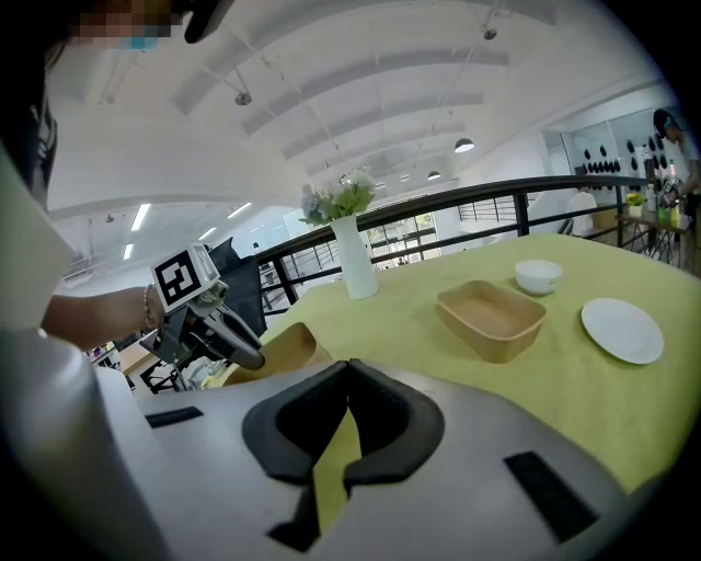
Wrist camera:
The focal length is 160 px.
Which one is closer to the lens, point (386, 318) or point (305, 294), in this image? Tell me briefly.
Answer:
It looks like point (386, 318) is nearer.
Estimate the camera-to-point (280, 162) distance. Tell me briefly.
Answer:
367.6 cm, roughly.
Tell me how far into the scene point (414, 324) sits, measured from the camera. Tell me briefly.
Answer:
Close to 29.2 cm.
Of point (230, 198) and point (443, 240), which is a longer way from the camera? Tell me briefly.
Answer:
Point (230, 198) is further away.
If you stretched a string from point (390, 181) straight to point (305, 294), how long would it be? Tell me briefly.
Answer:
Around 595.8 cm.
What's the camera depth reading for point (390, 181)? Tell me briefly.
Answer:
Depth: 527.4 cm.
